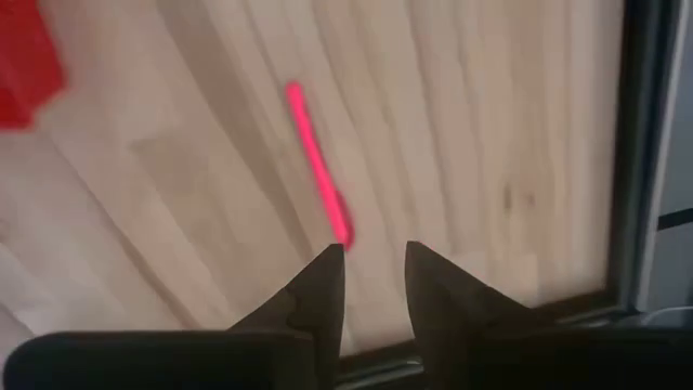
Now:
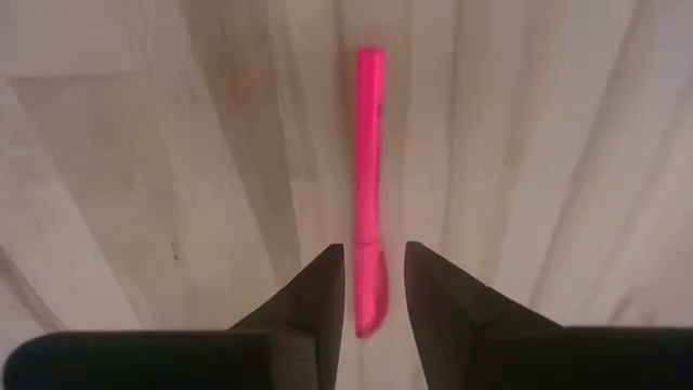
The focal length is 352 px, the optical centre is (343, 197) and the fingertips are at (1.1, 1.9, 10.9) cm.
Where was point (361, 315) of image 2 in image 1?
[338, 235]
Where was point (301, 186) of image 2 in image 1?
[282, 166]
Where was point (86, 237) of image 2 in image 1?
[175, 224]
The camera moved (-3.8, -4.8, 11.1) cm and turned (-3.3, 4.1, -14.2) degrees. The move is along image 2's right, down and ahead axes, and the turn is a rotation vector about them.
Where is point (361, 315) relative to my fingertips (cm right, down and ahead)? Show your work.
In image 1: (338, 235)
Lens distortion: small
Without the rotation = (338, 235) rotated by (3.3, -4.1, 14.2) degrees = (306, 209)
Disparity in y = 209 - 315 = -106 px
Pixels from centre = 209 - 197 = 12 px
Depth = (focal length * move down - pixels from centre * move ahead) / disparity = (352 * (-4.8) - 12 * 11.1) / (-106) = (-1689.6 - 133.2) / (-106) = -1822.8 / (-106) = 17.2 cm
Right of the camera = (x - centre x) * depth / focal length = (361 - 343) * 17.2 / 352 = 0.9 cm
Down from the camera = (y - centre y) * depth / focal length = (315 - 197) * 17.2 / 352 = 5.8 cm
From the fingertips = (right, down, depth) - fingertips = (0.9, 5.8, 17.2) - (1.1, 1.9, 10.9) = (-0.2, 3.9, 6.3) cm
Is that point where the fingertips would close? no
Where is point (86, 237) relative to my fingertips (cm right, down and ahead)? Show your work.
In image 1: (175, 224)
Lens distortion: small
Without the rotation = (175, 224) rotated by (3.3, -4.1, 14.2) degrees = (144, 158)
Disparity in y = 158 - 237 = -79 px
Pixels from centre = 158 - 197 = -39 px
Depth = (focal length * move down - pixels from centre * move ahead) / disparity = (352 * (-4.8) - (-39) * 11.1) / (-79) = (-1689.6 - (-432.9)) / (-79) = -1256.7 / (-79) = 15.9 cm
Right of the camera ~ -11.8 cm
Down from the camera ~ 1.9 cm
From the fingertips = (right, down, depth) - fingertips = (-11.8, 1.9, 15.9) - (1.1, 1.9, 10.9) = (-12.9, 0.0, 5.0) cm
Is that point where the fingertips would close? no
